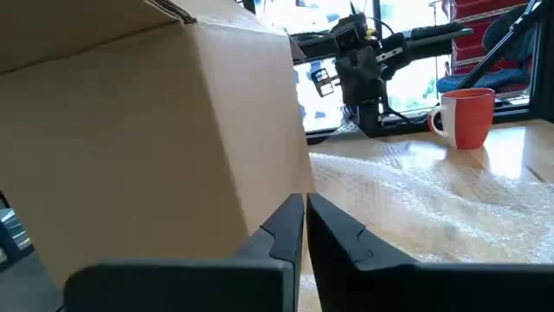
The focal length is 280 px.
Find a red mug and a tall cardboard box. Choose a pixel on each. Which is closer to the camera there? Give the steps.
Red mug: at (466, 108), depth ≈ 50.1 cm
Tall cardboard box: at (154, 160), depth ≈ 19.9 cm
Depths: 19.9 < 50.1
Answer: tall cardboard box
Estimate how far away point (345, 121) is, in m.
0.79
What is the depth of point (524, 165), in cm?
43.6
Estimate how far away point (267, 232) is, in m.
0.07
